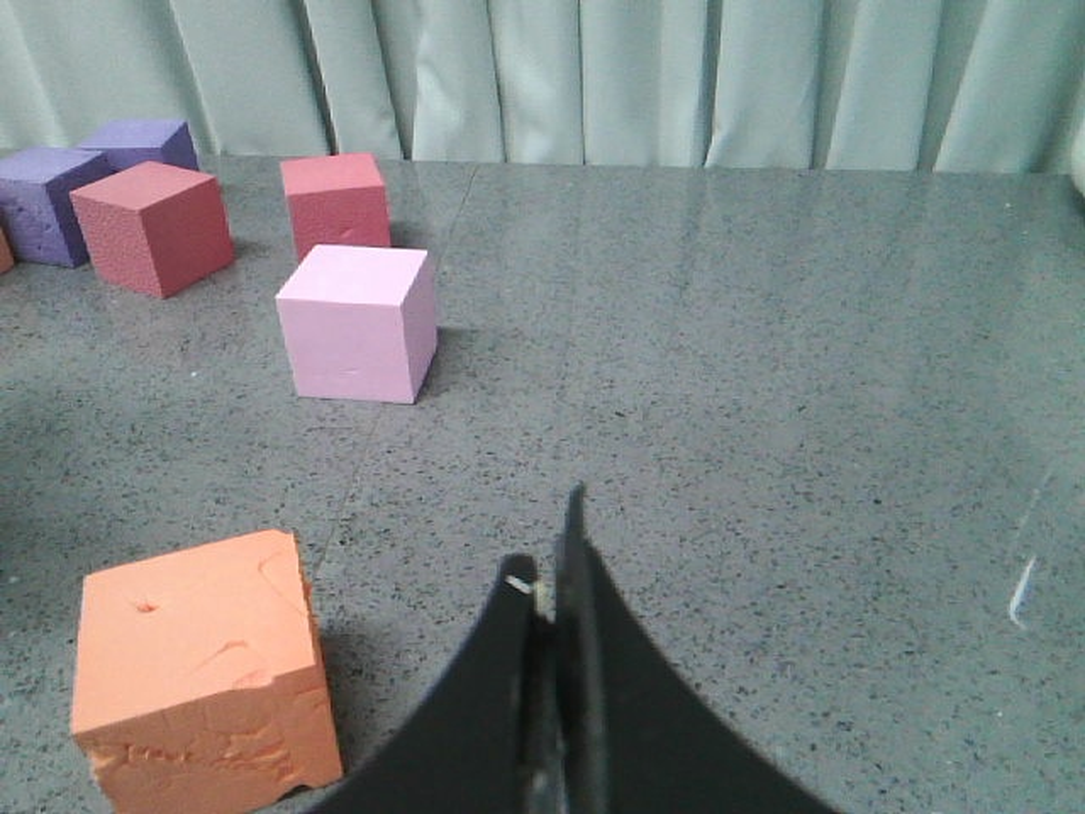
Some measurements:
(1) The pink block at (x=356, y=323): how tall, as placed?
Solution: 6.0 centimetres
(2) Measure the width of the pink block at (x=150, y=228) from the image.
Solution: 8.6 centimetres
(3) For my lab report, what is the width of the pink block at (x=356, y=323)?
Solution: 8.4 centimetres
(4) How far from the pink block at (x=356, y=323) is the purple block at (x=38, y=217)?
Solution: 28.0 centimetres
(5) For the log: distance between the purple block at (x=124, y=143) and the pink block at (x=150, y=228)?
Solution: 12.2 centimetres
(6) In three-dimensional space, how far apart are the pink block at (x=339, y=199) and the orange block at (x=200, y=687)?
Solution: 35.6 centimetres
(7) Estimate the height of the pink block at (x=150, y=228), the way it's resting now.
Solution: 6.1 centimetres
